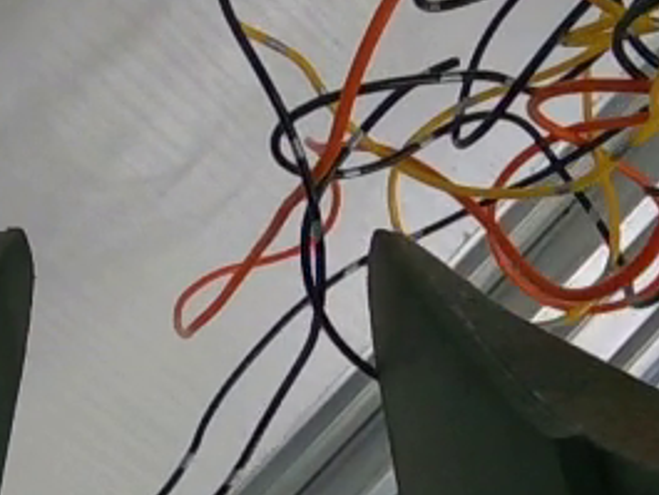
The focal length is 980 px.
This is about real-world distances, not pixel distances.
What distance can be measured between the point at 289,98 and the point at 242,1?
31mm

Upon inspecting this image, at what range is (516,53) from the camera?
29.2 cm

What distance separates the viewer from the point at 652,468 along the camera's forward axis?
0.218ft

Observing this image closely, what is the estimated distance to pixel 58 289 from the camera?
0.840ft

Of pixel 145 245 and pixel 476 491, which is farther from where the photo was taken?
pixel 145 245

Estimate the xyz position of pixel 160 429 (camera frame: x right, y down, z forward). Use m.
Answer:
(-0.050, 0.052, 0.288)

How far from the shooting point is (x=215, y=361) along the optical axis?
287 millimetres

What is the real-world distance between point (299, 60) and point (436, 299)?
0.157m

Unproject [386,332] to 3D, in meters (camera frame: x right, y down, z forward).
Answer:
(0.008, 0.012, 0.144)

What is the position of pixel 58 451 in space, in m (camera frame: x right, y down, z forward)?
(-0.077, 0.057, 0.276)

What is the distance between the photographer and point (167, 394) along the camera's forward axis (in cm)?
28.4

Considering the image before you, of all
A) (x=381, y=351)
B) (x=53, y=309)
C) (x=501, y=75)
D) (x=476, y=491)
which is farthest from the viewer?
(x=501, y=75)

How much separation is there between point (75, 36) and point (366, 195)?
9.9cm

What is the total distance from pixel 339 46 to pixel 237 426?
4.66 inches

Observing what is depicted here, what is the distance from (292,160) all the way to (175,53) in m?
0.047

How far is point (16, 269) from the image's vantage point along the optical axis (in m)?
0.134

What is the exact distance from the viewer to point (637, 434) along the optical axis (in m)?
0.080

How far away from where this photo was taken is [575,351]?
103 mm

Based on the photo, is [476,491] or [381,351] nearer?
[476,491]

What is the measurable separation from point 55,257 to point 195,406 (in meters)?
0.066

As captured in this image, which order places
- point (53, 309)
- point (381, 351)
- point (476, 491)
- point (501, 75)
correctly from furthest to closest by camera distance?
point (501, 75) → point (53, 309) → point (381, 351) → point (476, 491)

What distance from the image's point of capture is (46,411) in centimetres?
26.9
